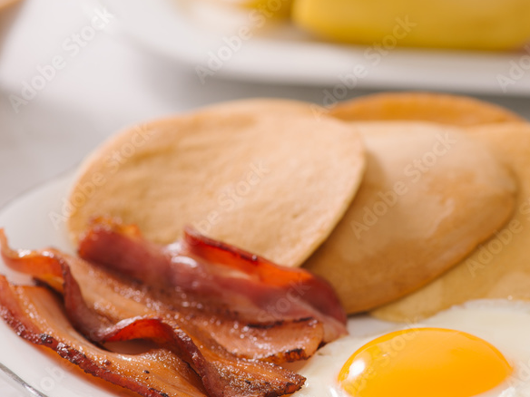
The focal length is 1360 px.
Prompt: is the pancake @ 228,178 nearer to camera compared to the fried egg
1. Yes
2. No
Response: 2.

Prompt: Is the point at 429,367 nearer the camera than the stack of pancake @ 397,201, or is it the reverse?
1. the point at 429,367
2. the stack of pancake @ 397,201
Response: 1.

Prompt: Need depth of the egg yolk from the camera.
1. 0.108 m
2. 0.188 m
3. 0.578 m
4. 0.330 m
Response: 4.

Prompt: Looking at this photo, what's the depth of the bacon strip @ 167,308?
1. 0.935 m
2. 0.587 m
3. 0.368 m
Response: 3.

Prompt: Say the depth of the point at 136,201.
1. 0.402 m
2. 0.779 m
3. 0.208 m
Response: 1.

